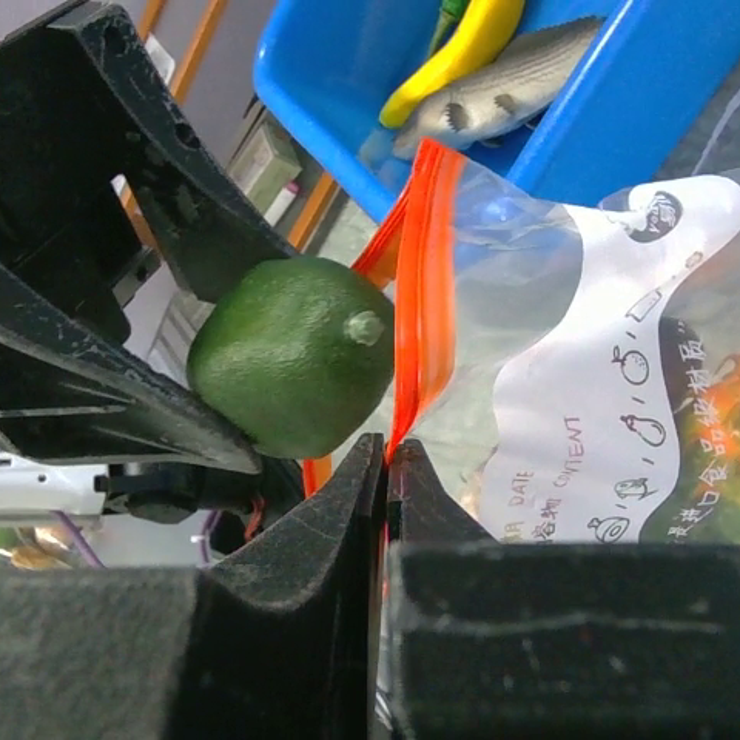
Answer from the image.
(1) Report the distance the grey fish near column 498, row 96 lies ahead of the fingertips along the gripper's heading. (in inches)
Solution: Depth-wise, along the approach, the grey fish near column 498, row 96 lies in front of the fingers by 13.2 inches.
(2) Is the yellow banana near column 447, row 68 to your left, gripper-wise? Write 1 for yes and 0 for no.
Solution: 0
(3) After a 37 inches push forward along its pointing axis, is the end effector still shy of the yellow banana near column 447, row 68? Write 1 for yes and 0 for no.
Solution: 0
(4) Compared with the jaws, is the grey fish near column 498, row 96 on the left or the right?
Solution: For alignment with the grey fish near column 498, row 96, the direction of travel is right.
